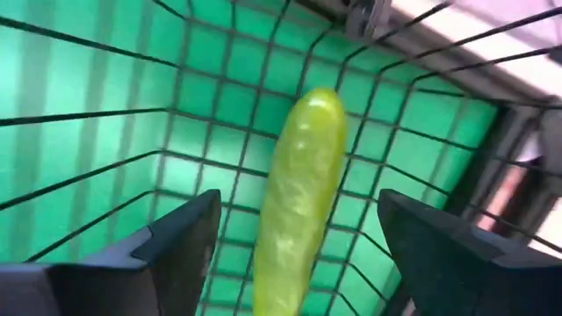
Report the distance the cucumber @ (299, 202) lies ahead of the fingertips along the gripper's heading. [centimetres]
5.7 cm
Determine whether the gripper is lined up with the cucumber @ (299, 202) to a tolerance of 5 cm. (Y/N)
Y
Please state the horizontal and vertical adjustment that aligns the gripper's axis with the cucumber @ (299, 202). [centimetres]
right 0.1 cm, down 3.0 cm
